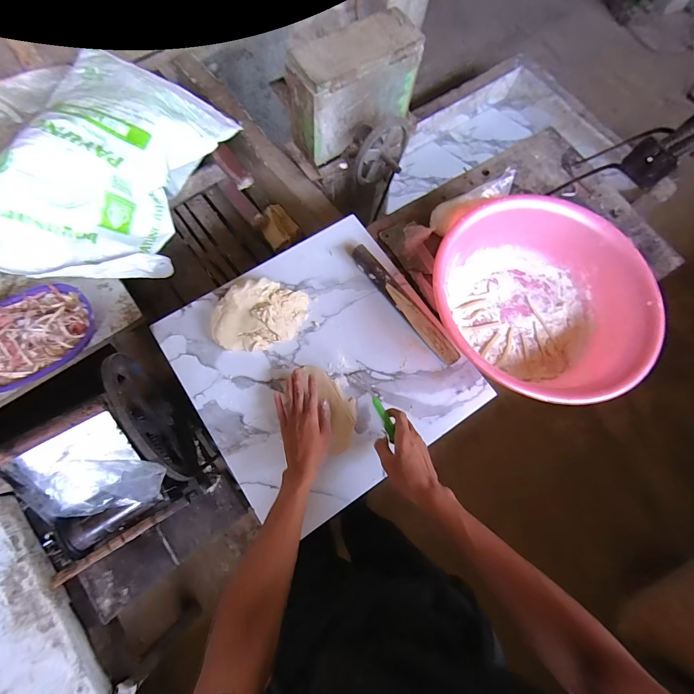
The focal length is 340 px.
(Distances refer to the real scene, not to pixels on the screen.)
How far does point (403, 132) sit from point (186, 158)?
2.048ft

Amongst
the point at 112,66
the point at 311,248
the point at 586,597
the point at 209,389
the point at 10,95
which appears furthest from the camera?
the point at 586,597

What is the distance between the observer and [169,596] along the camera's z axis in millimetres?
1219

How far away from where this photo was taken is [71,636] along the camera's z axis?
68.9 centimetres

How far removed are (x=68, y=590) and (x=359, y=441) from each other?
2.410 ft

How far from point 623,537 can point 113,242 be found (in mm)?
2433

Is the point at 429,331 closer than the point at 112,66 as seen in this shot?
Yes

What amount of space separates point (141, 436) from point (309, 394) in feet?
0.87

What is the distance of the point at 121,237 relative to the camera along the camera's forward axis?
2.968ft

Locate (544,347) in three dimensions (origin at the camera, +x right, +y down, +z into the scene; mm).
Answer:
(418, 4, 736)

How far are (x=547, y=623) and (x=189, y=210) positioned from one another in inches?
54.95

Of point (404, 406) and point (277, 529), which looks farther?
point (404, 406)

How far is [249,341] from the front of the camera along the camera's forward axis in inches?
25.57

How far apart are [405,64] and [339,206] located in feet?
1.32

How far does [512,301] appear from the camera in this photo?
0.76 metres

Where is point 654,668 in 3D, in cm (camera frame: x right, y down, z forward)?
(107.2, 112.6, 117.2)

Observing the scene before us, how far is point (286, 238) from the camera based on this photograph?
1.16m

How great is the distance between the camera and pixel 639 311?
69.5cm

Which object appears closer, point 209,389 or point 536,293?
point 209,389

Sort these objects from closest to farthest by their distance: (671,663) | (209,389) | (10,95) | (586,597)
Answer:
(209,389) → (10,95) → (671,663) → (586,597)

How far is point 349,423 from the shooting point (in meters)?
0.64

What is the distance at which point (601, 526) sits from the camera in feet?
5.57

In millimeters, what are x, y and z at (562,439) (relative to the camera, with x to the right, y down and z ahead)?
(1092, 476, 1740)
